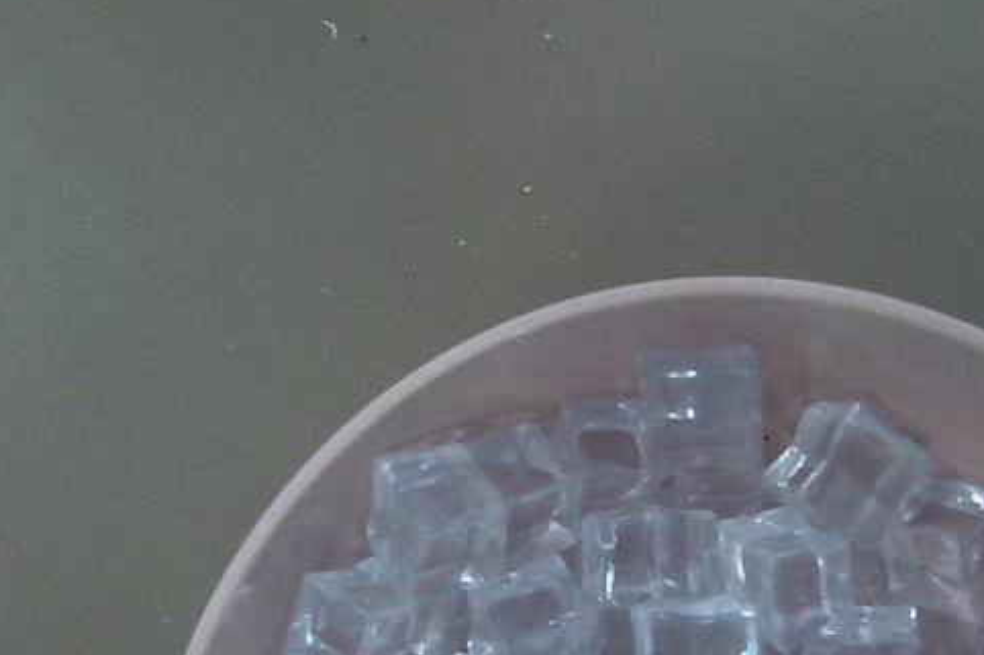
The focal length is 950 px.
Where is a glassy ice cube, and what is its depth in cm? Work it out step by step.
Location: (848, 470)
Endpoints: (795, 437), (900, 502)
Span in the image = √((900 - 795)² + (502 - 437)²) = 123 px
True span ≈ 2.4 cm
Depth = focal length × true span / span in the image = 950 × 2.4 / 123 = 18.5 cm
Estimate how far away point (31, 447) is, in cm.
28.3
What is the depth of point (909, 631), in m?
0.190
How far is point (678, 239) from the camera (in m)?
0.274
